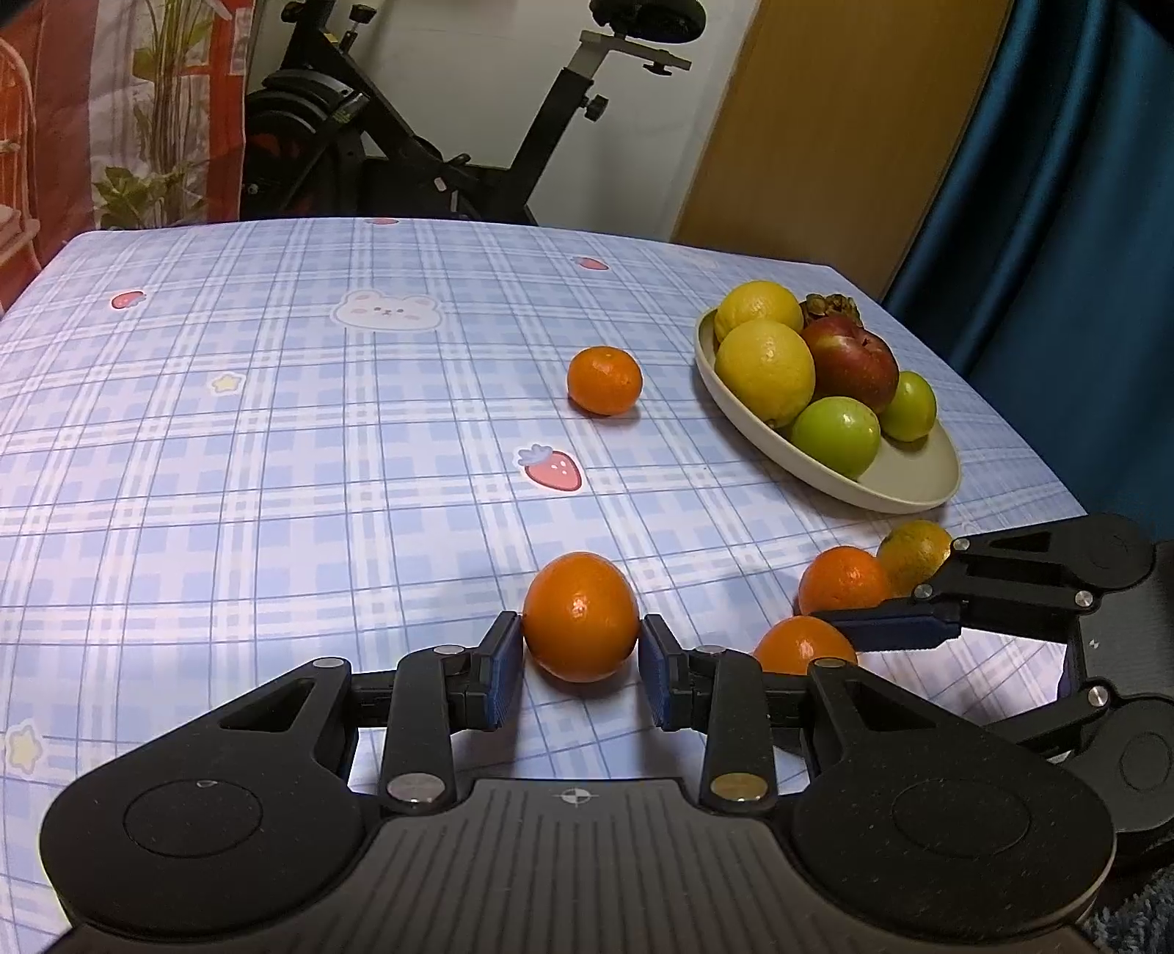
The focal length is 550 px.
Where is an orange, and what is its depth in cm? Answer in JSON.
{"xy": [581, 616], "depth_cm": 14.3}
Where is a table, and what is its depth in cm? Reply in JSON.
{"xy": [294, 440], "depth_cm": 21.0}
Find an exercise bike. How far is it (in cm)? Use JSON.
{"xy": [410, 147], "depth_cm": 72.5}
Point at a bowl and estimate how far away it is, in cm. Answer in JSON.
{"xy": [918, 483], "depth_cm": 29.8}
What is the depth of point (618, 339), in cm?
33.3
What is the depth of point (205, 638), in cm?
14.3
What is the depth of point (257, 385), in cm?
22.7
